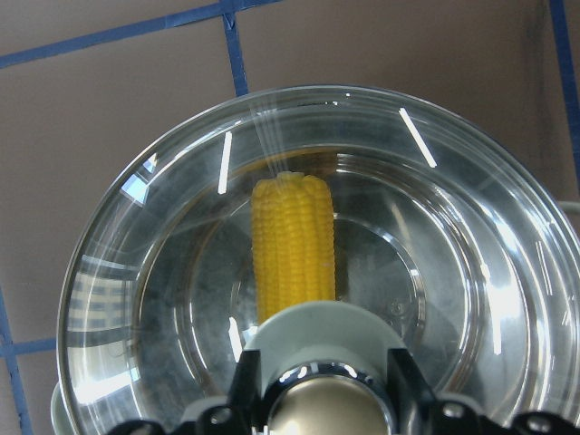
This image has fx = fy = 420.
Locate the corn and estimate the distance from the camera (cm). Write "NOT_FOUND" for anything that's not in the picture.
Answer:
[293, 245], 23cm
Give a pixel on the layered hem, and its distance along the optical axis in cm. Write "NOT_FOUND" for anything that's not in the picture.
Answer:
NOT_FOUND
